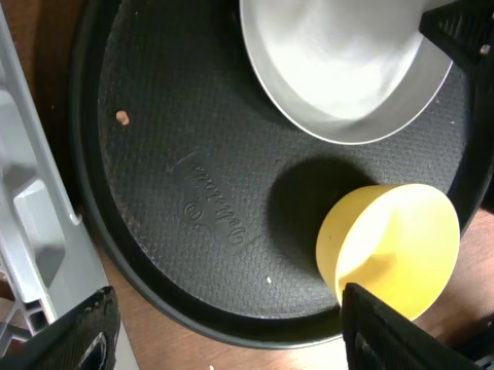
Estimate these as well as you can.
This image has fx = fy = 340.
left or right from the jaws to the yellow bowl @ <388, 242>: right
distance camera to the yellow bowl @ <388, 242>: 12.0 inches
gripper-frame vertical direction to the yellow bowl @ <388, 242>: down
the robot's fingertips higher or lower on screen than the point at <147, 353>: higher
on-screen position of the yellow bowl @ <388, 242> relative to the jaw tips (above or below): above
